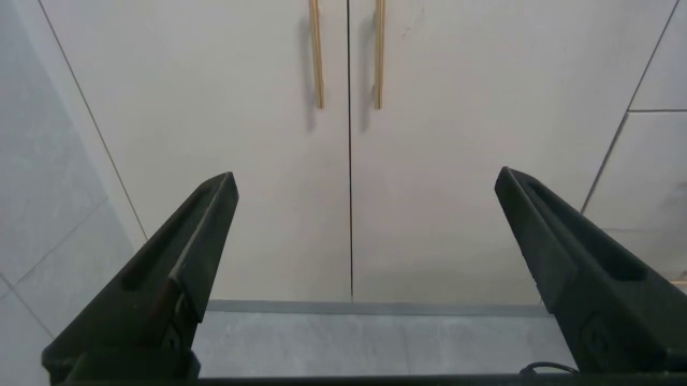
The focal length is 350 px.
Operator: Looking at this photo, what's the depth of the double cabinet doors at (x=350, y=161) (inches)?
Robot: 21.5
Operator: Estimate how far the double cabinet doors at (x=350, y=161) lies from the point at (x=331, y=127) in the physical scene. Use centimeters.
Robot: 6.4
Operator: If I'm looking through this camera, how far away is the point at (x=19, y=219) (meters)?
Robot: 0.451
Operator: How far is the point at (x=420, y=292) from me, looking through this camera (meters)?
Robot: 0.720
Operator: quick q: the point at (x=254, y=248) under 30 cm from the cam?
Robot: no
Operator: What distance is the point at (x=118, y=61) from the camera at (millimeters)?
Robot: 466
